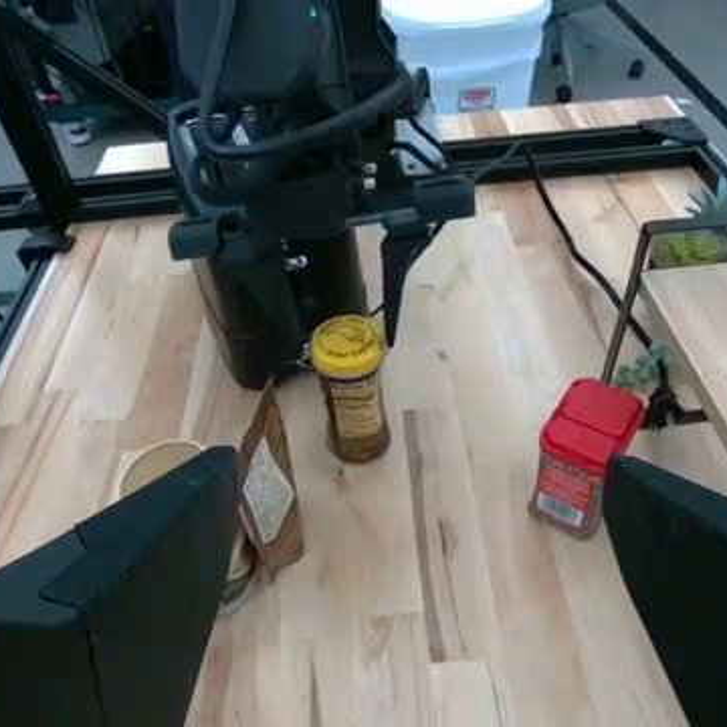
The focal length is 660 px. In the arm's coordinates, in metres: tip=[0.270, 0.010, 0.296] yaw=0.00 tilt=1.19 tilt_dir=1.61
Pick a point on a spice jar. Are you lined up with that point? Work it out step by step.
Spice jar: pixel (346, 336)
Where the gripper would land if it went straight down: below the image
Error right in the image ~ -0.043 m
Error up in the image ~ 0.259 m
Image right, in the arm's axes = (cos(yaw), sin(yaw)) = (cos(0.00), sin(0.00)) = (1.000, 0.000)
Image up, in the arm's axes = (-sin(yaw), cos(yaw)) = (0.000, 1.000)
Move = error right * image right + error up * image up = -0.043 * (1.000, 0.000) + 0.259 * (0.000, 1.000) = (-0.043, 0.259) m
New position = tip + move = (0.270, 0.010) + (-0.043, 0.259) = (0.227, 0.269) m
Distance to move = sqrt((-0.043)**2 + 0.259**2) = 0.263 m
Lined up (within 0.02 m)? 0.263 >= 0.02, so no
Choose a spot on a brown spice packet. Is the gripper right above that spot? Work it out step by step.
Brown spice packet: pixel (265, 471)
Where the gripper would land if it went straight down: below the image
Error right in the image ~ -0.090 m
Error up in the image ~ 0.170 m
Image right, in the arm's axes = (cos(yaw), sin(yaw)) = (cos(0.00), sin(0.00)) = (1.000, 0.000)
Image up, in the arm's axes = (-sin(yaw), cos(yaw)) = (0.000, 1.000)
Move = error right * image right + error up * image up = -0.090 * (1.000, 0.000) + 0.170 * (0.000, 1.000) = (-0.090, 0.170) m
New position = tip + move = (0.270, 0.010) + (-0.090, 0.170) = (0.180, 0.180) m
Distance to move = sqrt((-0.090)**2 + 0.170**2) = 0.192 m
Lined up (within 0.02 m)? 0.192 >= 0.02, so no
